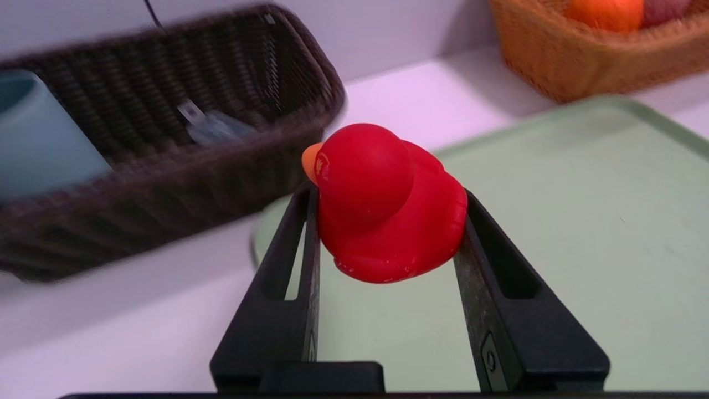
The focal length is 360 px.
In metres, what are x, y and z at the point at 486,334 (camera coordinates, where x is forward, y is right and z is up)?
(0.081, 0.031, -0.031)

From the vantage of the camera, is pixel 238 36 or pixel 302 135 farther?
pixel 238 36

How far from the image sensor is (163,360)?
23.2cm

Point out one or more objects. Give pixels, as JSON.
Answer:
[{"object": "duck", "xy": [388, 205]}]

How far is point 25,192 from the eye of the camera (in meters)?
0.235

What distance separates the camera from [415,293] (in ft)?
0.809

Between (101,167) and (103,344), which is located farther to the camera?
(101,167)

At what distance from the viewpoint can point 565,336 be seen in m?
0.068

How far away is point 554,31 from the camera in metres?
0.322

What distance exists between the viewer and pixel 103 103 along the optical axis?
1.080 ft

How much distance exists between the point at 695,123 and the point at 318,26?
0.379 m

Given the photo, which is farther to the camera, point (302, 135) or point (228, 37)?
point (228, 37)

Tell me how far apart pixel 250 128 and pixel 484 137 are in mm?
220

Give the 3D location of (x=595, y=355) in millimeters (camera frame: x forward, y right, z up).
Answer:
(64, 44, -29)

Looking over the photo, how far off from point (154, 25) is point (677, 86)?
0.527m

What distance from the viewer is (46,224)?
0.190m

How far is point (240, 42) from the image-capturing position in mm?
339

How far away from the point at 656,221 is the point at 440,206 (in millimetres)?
263
